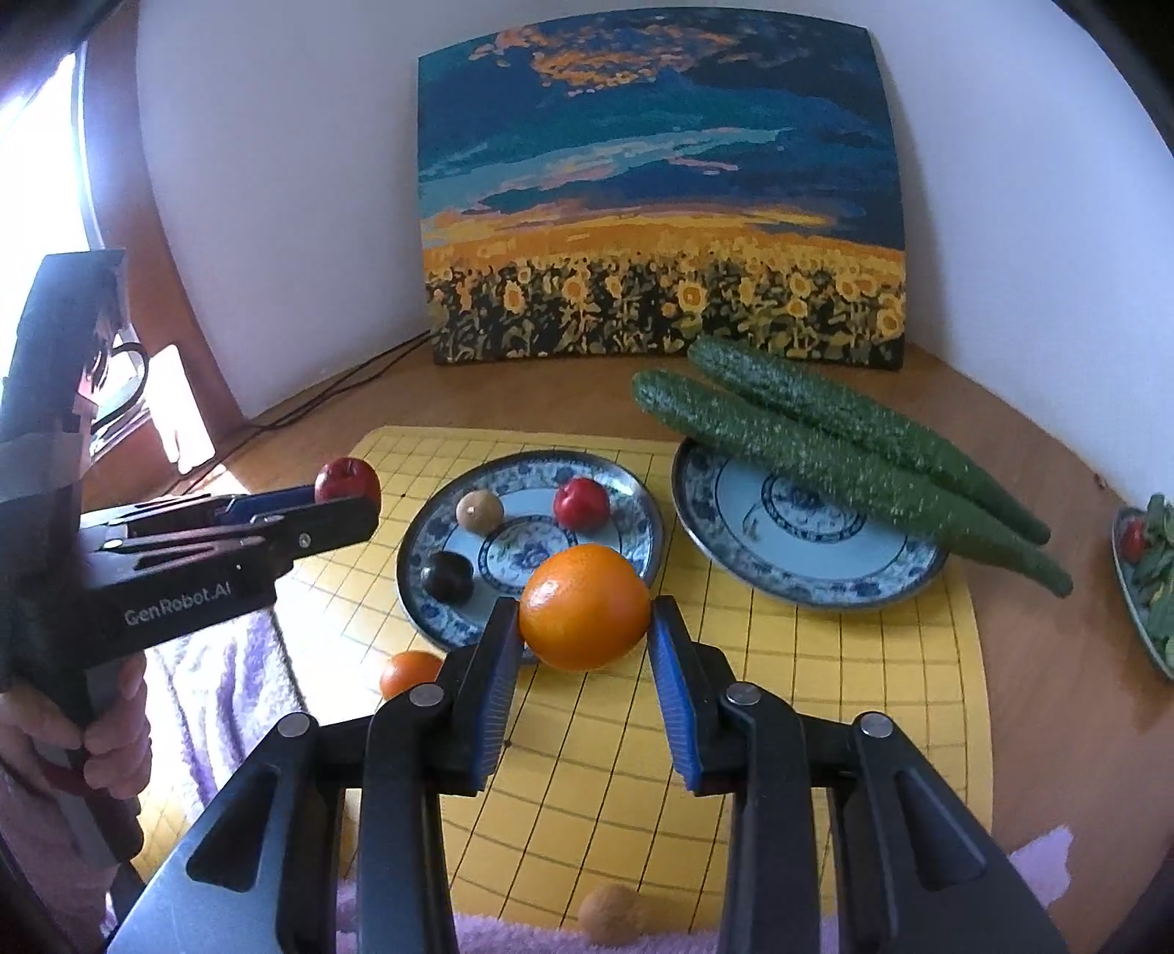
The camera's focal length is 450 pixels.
Copying the photo's arrangement of the smaller red fruit located at [580, 501] and the apple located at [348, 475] onto a shelf, which side would the smaller red fruit located at [580, 501] occupy, right or left? right
With x increasing toward the image's left edge, which of the smaller red fruit located at [580, 501] or the apple has the larger x? the apple
